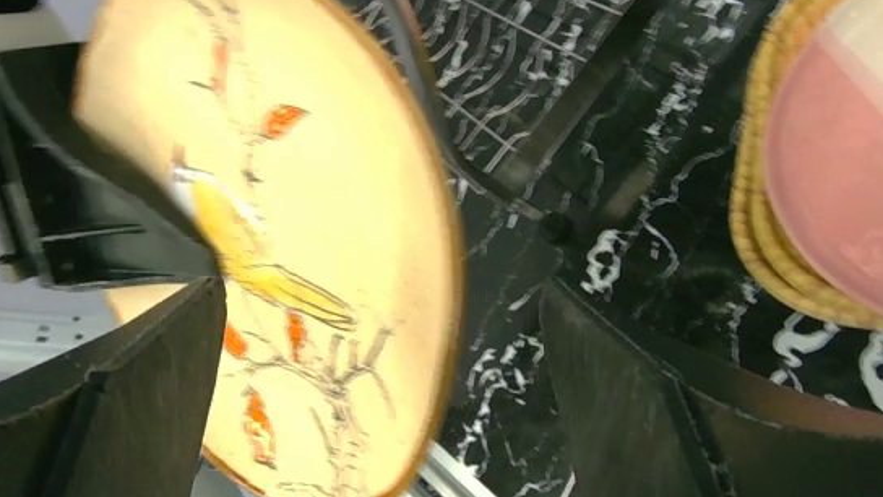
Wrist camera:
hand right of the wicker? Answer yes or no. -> No.
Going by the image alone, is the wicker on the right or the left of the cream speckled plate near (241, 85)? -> Right.
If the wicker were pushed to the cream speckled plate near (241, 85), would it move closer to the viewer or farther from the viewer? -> Closer.
